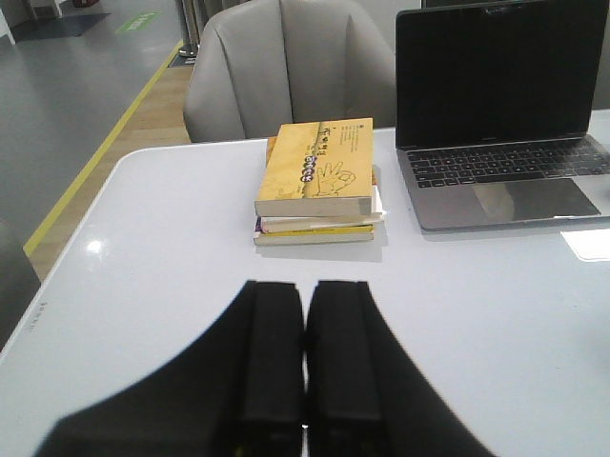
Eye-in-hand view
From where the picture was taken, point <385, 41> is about 1022 millimeters away.
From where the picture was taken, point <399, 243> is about 586 millimeters away.
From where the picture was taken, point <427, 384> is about 78 millimeters away.
